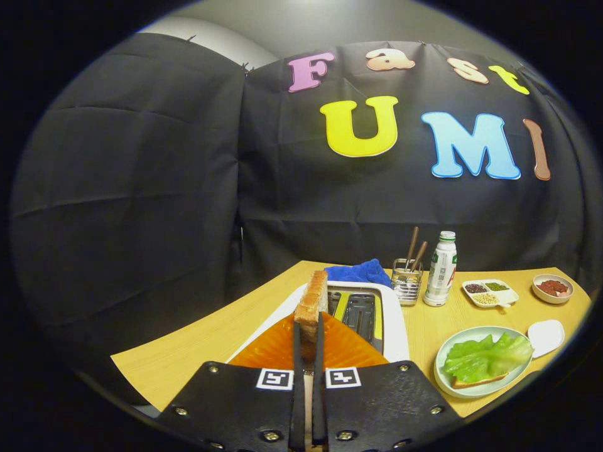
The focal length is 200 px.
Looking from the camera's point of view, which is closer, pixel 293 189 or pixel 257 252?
pixel 293 189

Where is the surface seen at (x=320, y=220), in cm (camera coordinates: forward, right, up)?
(76.3, 7.0, 2.6)

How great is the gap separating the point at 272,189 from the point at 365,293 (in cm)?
70.8

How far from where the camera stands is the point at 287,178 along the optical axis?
2.616 ft

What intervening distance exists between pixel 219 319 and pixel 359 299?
1.112ft

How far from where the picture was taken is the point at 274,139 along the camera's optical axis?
0.796m

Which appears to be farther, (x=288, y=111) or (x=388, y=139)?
(x=288, y=111)

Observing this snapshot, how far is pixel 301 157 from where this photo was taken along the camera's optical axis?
2.494 ft

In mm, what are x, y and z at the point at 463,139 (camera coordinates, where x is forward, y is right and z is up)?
(460, 554, 350)

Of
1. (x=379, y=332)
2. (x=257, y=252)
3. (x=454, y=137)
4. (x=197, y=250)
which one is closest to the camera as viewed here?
(x=379, y=332)

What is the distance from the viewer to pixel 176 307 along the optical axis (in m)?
0.608

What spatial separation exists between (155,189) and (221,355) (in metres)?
0.600

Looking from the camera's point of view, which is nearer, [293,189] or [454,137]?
[454,137]

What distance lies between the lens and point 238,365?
6.5 centimetres

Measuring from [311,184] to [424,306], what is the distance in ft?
1.998

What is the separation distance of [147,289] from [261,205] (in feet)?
2.026

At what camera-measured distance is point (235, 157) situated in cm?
84.5

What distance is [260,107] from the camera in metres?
0.798

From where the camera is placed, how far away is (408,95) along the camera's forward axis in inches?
20.71

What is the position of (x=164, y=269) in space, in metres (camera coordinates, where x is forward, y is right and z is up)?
(0.584, -0.490, -0.175)

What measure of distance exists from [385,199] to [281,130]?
54.4cm

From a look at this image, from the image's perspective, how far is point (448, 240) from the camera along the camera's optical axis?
35.2cm

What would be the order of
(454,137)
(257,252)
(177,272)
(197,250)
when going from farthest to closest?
(257,252)
(197,250)
(177,272)
(454,137)
